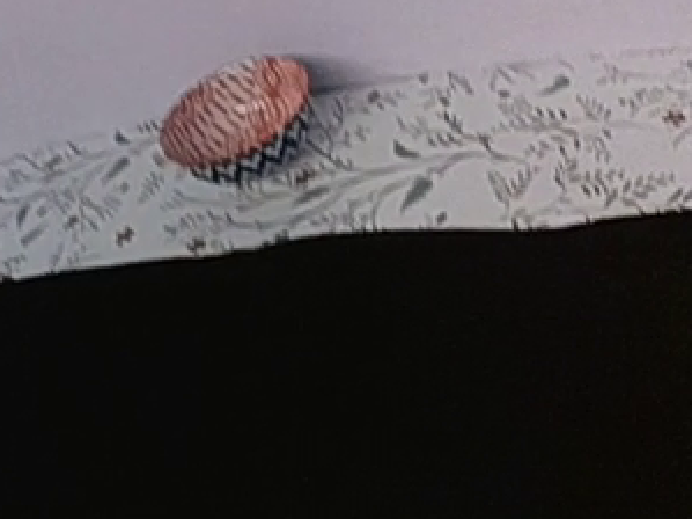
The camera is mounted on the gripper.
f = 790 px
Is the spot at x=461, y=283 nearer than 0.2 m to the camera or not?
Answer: No.
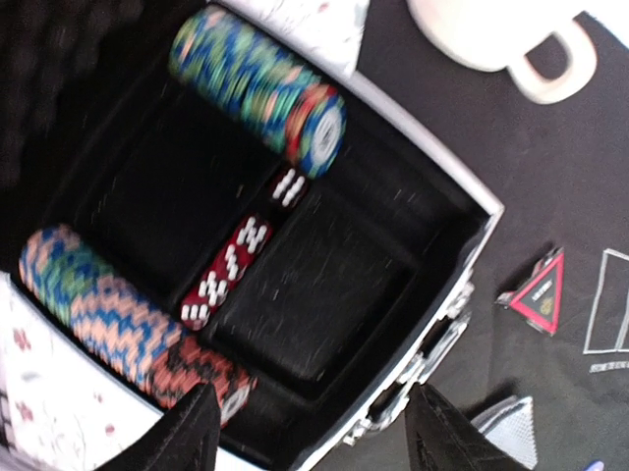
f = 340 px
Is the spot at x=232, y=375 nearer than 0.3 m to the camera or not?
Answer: Yes.
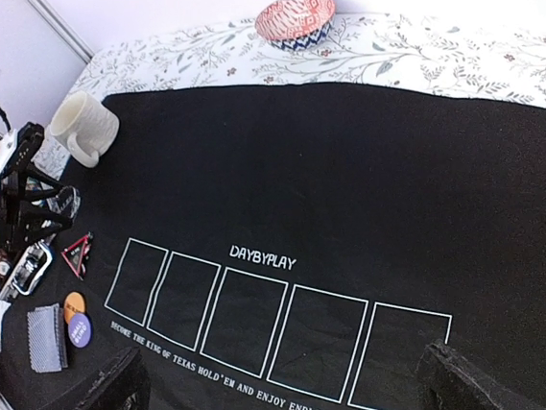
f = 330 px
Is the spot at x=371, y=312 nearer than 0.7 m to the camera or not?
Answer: Yes.
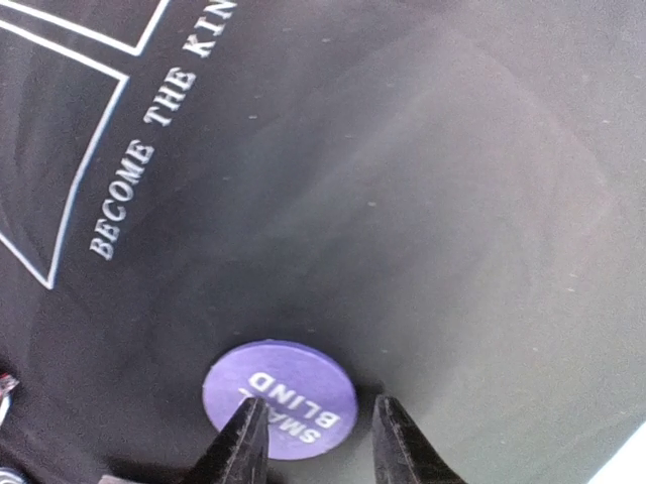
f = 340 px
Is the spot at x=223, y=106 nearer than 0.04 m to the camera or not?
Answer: No.
